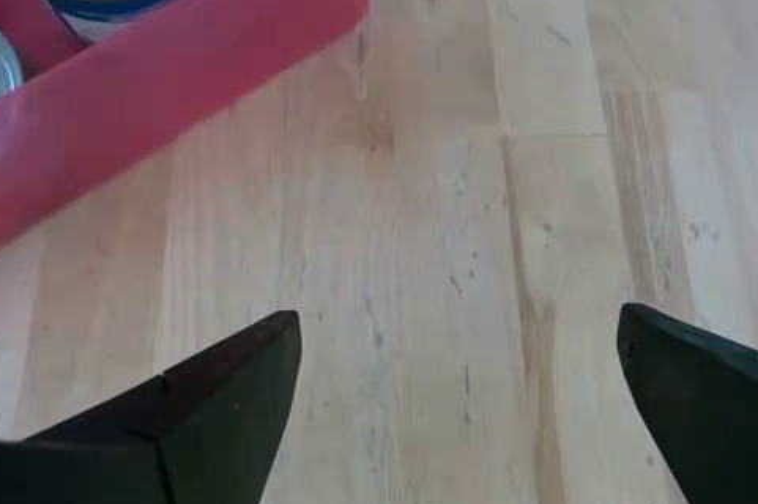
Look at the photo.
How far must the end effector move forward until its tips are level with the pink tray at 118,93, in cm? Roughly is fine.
8 centimeters
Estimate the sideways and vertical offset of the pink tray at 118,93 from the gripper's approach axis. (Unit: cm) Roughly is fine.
Left: 11 centimeters, then up: 4 centimeters
